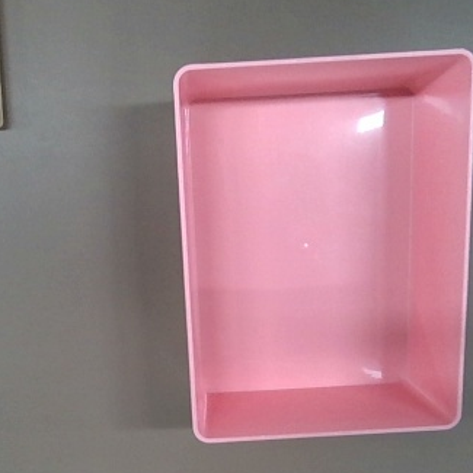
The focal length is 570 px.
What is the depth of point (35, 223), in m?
0.567
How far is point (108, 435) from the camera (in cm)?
61.3
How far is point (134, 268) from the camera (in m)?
0.575
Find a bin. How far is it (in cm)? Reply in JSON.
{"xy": [192, 248], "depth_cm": 52.0}
